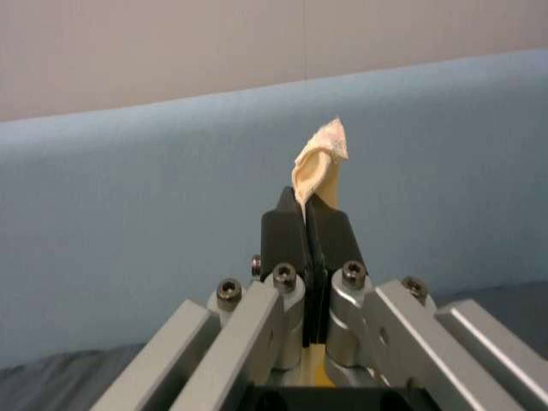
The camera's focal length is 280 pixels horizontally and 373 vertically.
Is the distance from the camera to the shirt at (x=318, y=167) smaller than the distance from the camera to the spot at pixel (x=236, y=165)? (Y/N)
Y
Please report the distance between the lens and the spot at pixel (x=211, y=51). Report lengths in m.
roughly 0.601 meters
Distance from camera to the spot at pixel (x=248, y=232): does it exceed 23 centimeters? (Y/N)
Y
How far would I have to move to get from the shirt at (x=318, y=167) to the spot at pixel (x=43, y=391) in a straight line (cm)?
roughly 63.4 centimeters
